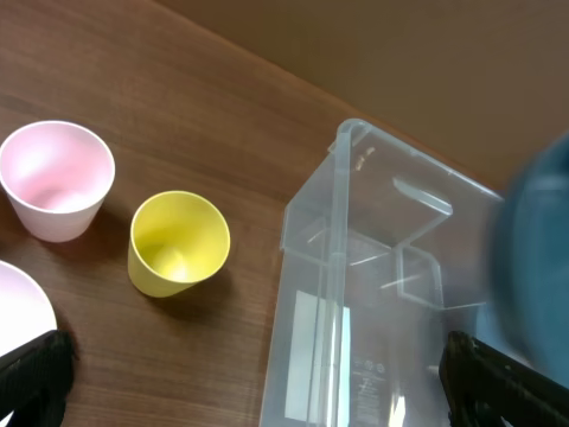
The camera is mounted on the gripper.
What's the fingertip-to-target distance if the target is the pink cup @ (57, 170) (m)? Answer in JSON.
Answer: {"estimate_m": 0.296}
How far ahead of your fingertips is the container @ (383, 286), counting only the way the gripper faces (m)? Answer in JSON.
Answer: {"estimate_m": 0.314}
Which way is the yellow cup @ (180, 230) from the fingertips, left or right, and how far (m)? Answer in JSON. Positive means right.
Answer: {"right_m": -0.071}
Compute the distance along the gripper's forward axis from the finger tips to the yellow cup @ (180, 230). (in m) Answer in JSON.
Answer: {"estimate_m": 0.234}
